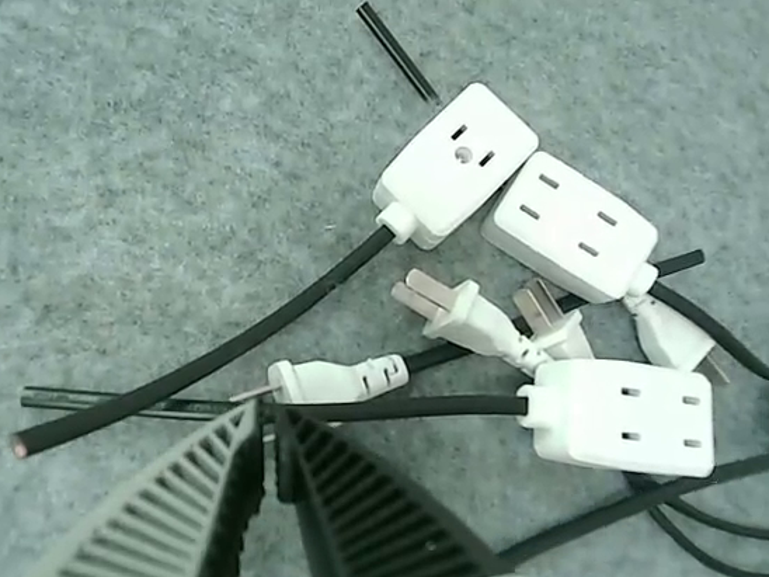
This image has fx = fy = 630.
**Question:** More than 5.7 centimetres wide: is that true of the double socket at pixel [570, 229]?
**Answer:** nope

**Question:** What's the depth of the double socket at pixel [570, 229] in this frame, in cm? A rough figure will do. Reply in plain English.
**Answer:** Seen from the camera, the double socket at pixel [570, 229] lies at a depth of 20 centimetres.

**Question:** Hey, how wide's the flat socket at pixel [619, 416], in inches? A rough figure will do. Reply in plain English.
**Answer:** For the flat socket at pixel [619, 416], the width is 1 inch.

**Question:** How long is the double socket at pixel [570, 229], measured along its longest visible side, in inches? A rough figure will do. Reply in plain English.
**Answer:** The span of the double socket at pixel [570, 229] along its longest direction is 2 inches.

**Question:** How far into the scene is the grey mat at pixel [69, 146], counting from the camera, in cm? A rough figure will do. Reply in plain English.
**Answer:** In camera coordinates, the grey mat at pixel [69, 146] has a depth of 19 centimetres.

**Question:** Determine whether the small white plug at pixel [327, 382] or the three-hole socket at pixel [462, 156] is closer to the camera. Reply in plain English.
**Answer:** Of the three-hole socket at pixel [462, 156] and the small white plug at pixel [327, 382], the one nearer the lens is the small white plug.

